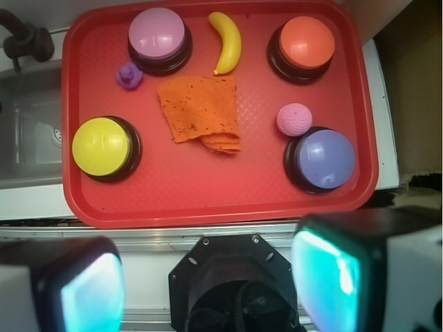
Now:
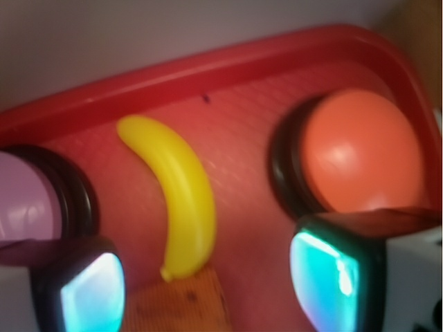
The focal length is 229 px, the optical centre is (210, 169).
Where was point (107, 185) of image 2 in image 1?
[198, 40]
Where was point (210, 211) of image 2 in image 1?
[239, 51]
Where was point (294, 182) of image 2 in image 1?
[276, 50]
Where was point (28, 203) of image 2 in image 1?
[175, 27]
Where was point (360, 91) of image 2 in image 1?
[312, 19]
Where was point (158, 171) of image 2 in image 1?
[222, 33]
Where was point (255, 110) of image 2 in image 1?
[268, 25]
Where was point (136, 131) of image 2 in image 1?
[217, 17]
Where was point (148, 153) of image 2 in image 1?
[220, 26]
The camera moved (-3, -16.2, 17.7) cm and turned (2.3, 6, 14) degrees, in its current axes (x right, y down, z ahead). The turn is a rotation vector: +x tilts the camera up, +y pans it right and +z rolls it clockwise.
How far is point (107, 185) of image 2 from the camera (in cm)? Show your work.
In image 1: (198, 40)
Lens distortion: small
With the camera's turn undone = (198, 40) rotated by (-2.3, -6, -14) degrees = (145, 59)
Parallax in y = 59 - 185 = -126 px
Pixels from centre = 59 - 169 = -110 px
Depth = (focal length * move down - pixels from centre * move ahead) / parallax = (229 * (-16.2) - (-110) * 17.7) / (-126) = (-3709.8 - (-1947)) / (-126) = -1762.8 / (-126) = 14.0 cm
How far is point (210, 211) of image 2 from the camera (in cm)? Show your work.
In image 1: (239, 51)
Lens distortion: small
With the camera's turn undone = (239, 51) rotated by (-2.3, -6, -14) degrees = (187, 62)
Parallax in y = 62 - 211 = -149 px
Pixels from centre = 62 - 169 = -107 px
Depth = (focal length * move down - pixels from centre * move ahead) / parallax = (229 * (-16.2) - (-107) * 17.7) / (-149) = (-3709.8 - (-1893.9)) / (-149) = -1815.9 / (-149) = 12.2 cm
